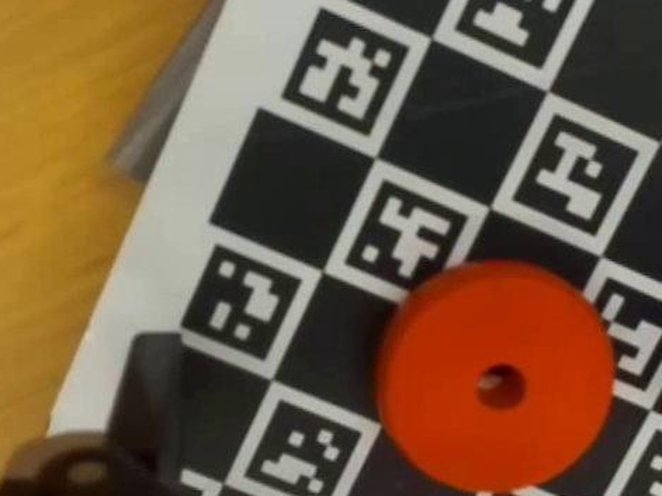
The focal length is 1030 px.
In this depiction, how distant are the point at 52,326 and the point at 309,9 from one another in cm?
7.6

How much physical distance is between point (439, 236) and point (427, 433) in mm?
31

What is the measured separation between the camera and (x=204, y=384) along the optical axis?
16.8 cm

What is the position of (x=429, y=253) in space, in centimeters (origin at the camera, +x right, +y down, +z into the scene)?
(1.6, 0.1, 16.6)

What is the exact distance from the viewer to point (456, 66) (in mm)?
159

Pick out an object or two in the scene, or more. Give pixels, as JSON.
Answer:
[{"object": "round orange ring", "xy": [487, 337]}]

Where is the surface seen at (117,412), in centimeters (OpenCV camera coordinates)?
(-2.7, 2.1, 13.1)

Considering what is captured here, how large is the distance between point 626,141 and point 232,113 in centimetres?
6.2

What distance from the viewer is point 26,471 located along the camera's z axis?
116 mm

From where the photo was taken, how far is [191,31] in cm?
16.6

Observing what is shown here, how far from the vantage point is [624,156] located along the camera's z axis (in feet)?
0.54

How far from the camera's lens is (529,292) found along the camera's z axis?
0.16 m

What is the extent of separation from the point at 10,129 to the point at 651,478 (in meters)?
0.13

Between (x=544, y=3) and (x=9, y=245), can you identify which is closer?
(x=544, y=3)

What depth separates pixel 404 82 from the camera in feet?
0.52

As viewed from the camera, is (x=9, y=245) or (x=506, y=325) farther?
(x=9, y=245)

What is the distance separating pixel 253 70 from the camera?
15.6 centimetres

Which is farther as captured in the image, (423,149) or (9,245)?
(9,245)
